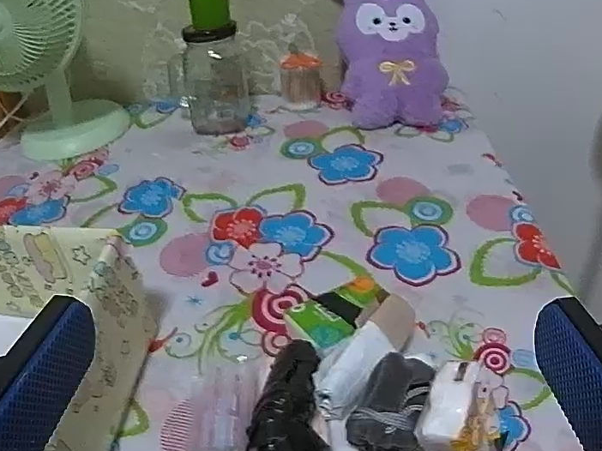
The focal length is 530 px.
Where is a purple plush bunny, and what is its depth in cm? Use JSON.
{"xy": [388, 28], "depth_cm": 66.8}
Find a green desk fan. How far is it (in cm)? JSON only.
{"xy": [7, 13], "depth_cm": 51.9}
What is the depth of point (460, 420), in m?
0.220
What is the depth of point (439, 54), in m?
0.787
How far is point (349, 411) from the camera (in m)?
0.288
